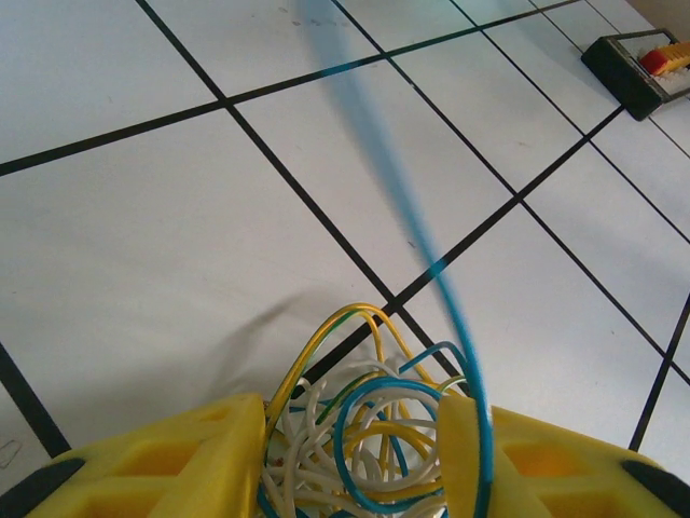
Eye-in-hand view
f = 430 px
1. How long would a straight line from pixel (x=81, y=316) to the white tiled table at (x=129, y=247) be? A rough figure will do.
23 millimeters.
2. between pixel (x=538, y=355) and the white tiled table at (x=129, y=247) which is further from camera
Pixel (x=538, y=355).
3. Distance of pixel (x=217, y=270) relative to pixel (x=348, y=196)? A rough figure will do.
60 millimeters.
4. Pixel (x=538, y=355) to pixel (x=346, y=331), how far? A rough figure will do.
81 millimeters.
